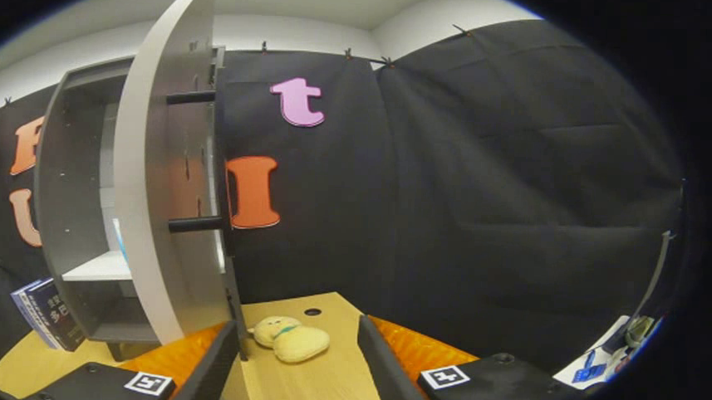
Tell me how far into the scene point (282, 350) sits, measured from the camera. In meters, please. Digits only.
0.490
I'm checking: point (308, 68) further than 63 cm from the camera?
yep
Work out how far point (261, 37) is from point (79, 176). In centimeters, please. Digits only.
182.7
